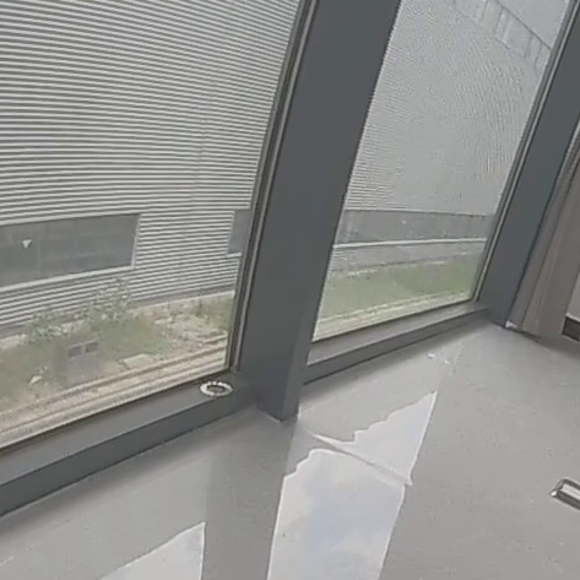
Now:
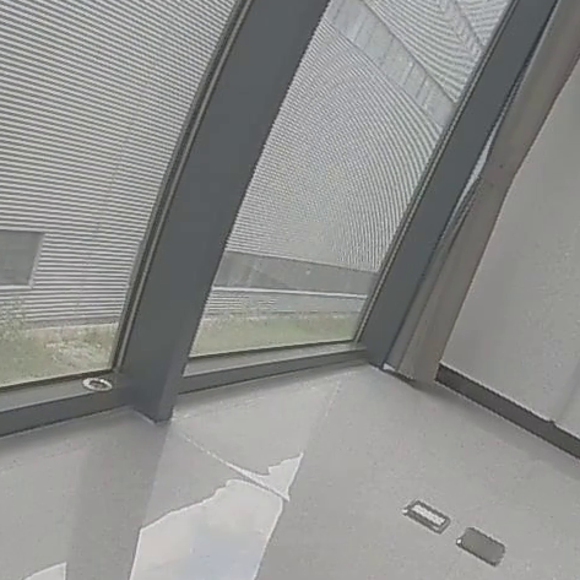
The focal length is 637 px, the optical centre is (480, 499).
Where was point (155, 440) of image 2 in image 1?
[280, 442]
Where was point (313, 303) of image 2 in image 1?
[426, 252]
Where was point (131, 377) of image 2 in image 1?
[251, 375]
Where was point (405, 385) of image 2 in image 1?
[531, 342]
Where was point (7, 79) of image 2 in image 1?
[68, 73]
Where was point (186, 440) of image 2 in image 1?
[314, 437]
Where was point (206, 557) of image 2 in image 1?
[353, 576]
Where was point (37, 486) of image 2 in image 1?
[162, 513]
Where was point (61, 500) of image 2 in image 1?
[189, 528]
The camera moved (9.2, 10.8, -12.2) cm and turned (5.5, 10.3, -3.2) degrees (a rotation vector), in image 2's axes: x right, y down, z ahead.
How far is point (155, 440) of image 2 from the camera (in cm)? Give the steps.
Same point in image 1: (280, 442)
Lens distortion: too large to triangulate
Estimated depth ≈ 139.6 cm
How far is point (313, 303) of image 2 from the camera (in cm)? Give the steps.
Same point in image 1: (426, 252)
Lens distortion: too large to triangulate
Estimated depth ≈ 227.0 cm
